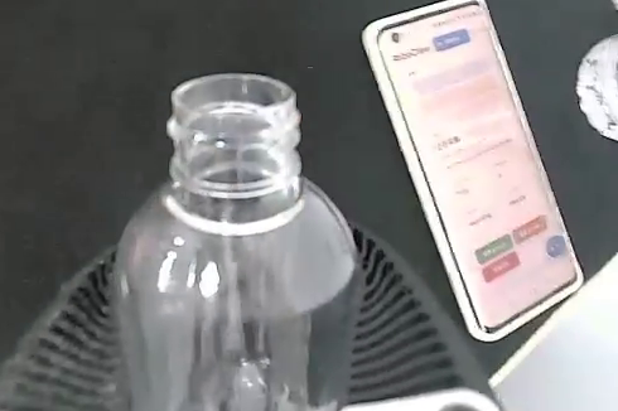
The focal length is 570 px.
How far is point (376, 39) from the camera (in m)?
0.272
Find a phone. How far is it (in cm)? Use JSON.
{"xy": [474, 159], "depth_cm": 28.6}
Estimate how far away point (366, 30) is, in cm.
27.0
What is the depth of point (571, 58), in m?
0.319
